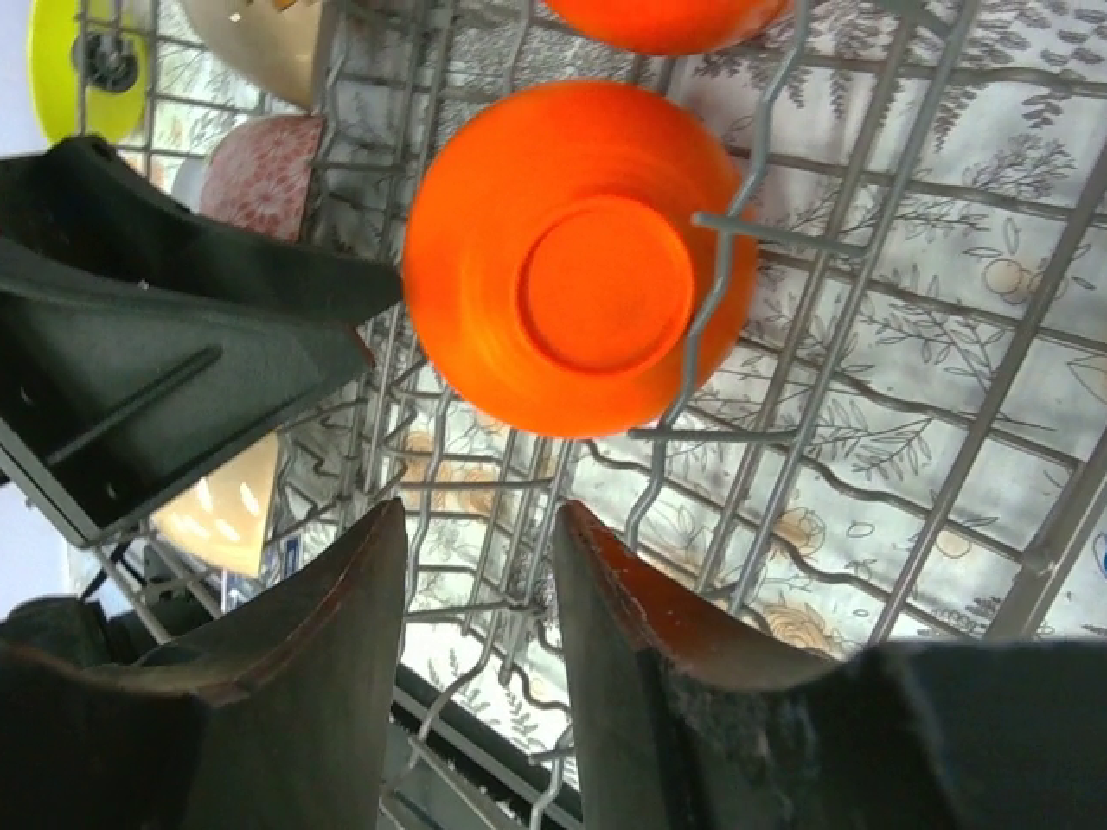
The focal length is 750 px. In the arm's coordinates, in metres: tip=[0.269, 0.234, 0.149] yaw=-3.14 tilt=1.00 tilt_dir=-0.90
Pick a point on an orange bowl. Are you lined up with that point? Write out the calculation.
Orange bowl: at (559, 255)
Where the gripper would land, going straight down: (767, 433)
Error right in the image ≈ -0.021 m
Error up in the image ≈ 0.054 m
Image right, in the arm's axes = (cos(yaw), sin(yaw)) = (cos(-3.14), sin(-3.14)) = (-1.000, -0.002)
Image up, in the arm's axes = (-sin(yaw), cos(yaw)) = (0.002, -1.000)
Move = error right × image right + error up × image up = -0.021 × (-1.000, -0.002) + 0.054 × (0.002, -1.000) = (0.021, -0.054) m
Goal = tip + move = (0.269, 0.234) + (0.021, -0.054) = (0.290, 0.180) m
Distance to move = √(0.021² + (-0.054)²) = 0.058 m
Lined up (within 0.02 m)? 0.058 ≥ 0.02, so no
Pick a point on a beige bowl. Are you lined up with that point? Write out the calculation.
Beige bowl: at (263, 35)
Where the gripper would land, going straight down: (767, 433)
Error right in the image ≈ -0.167 m
Error up in the image ≈ 0.143 m
Image right, in the arm's axes = (cos(yaw), sin(yaw)) = (cos(-3.14), sin(-3.14)) = (-1.000, -0.002)
Image up, in the arm's axes = (-sin(yaw), cos(yaw)) = (0.002, -1.000)
Move = error right × image right + error up × image up = -0.167 × (-1.000, -0.002) + 0.143 × (0.002, -1.000) = (0.167, -0.143) m
Goal = tip + move = (0.269, 0.234) + (0.167, -0.143) = (0.436, 0.091) m
Distance to move = √(0.167² + (-0.143)²) = 0.220 m
Lined up (within 0.02 m)? 0.220 ≥ 0.02, so no
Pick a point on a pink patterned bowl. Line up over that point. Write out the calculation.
Pink patterned bowl: at (258, 172)
Where the gripper would land, going straight down: (767, 433)
Error right in the image ≈ -0.176 m
Error up in the image ≈ 0.095 m
Image right, in the arm's axes = (cos(yaw), sin(yaw)) = (cos(-3.14), sin(-3.14)) = (-1.000, -0.002)
Image up, in the arm's axes = (-sin(yaw), cos(yaw)) = (0.002, -1.000)
Move = error right × image right + error up × image up = -0.176 × (-1.000, -0.002) + 0.095 × (0.002, -1.000) = (0.176, -0.095) m
Goal = tip + move = (0.269, 0.234) + (0.176, -0.095) = (0.445, 0.139) m
Distance to move = √(0.176² + (-0.095)²) = 0.200 m
Lined up before the move (within 0.02 m)? 0.200 ≥ 0.02, so no
